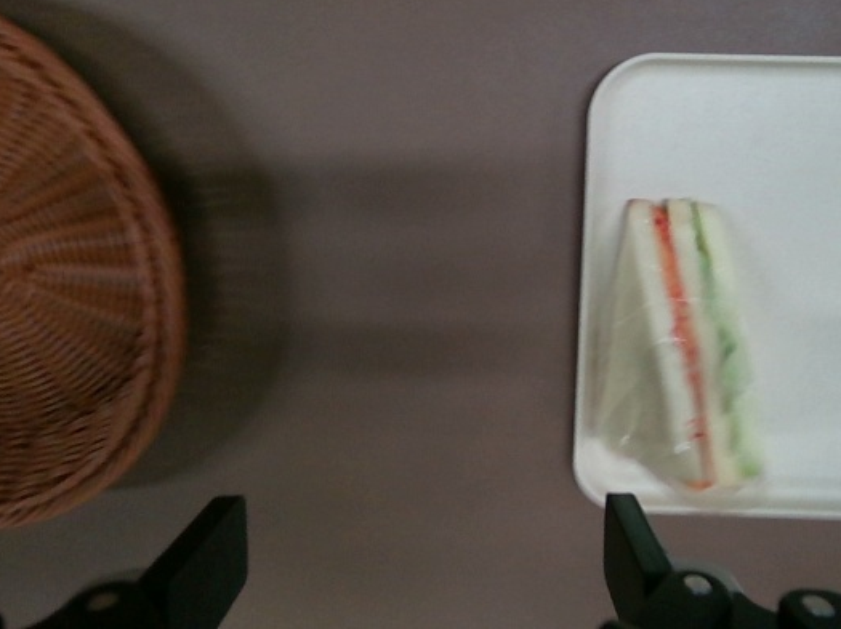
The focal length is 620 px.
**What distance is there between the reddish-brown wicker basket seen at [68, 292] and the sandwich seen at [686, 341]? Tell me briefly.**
approx 348 mm

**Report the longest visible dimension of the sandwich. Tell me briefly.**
148 mm end to end.

